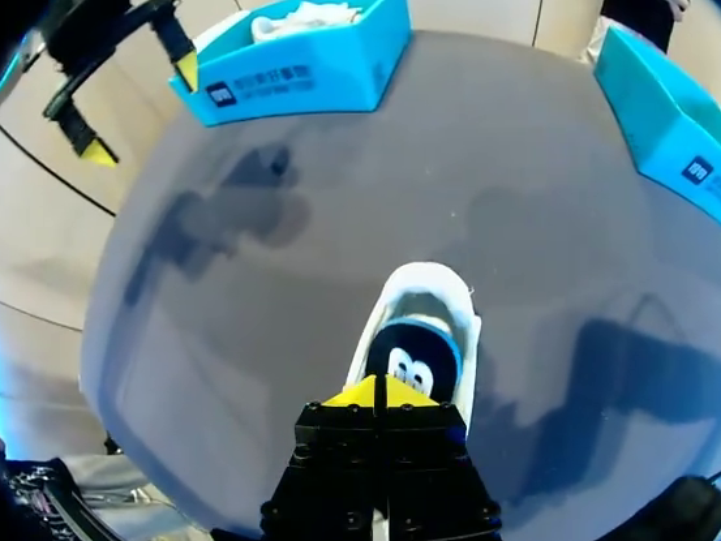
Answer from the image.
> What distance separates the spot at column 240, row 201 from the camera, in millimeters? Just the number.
340
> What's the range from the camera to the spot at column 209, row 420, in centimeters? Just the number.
25.5
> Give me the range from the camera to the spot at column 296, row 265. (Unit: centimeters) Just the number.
28.8
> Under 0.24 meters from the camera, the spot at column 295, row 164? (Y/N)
N
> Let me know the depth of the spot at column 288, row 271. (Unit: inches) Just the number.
11.3
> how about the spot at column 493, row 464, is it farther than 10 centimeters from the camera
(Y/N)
Y
